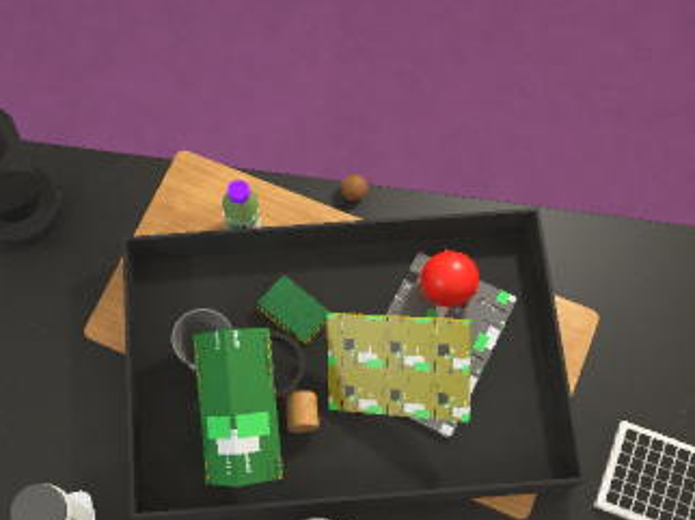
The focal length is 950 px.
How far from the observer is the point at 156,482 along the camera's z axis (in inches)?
50.53

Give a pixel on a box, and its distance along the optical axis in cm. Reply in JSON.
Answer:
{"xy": [238, 406], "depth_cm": 118.7}

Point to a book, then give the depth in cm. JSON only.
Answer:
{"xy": [400, 365], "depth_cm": 128.4}

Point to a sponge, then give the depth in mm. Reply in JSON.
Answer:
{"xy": [294, 309], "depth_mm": 1370}

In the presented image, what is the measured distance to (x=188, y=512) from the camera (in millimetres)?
1200

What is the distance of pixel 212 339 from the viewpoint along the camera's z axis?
121.0 centimetres

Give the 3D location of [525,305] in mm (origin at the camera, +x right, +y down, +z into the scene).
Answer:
(263, 69, 1419)

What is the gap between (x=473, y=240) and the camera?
4.777 ft

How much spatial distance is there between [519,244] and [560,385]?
9.50 inches

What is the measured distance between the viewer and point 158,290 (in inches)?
54.99

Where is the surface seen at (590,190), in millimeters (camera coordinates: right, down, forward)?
(594, -165, 2390)

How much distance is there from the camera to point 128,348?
1.284 meters

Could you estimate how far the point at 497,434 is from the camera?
4.388ft

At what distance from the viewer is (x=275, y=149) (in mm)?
2389

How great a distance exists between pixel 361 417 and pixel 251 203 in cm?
34.0
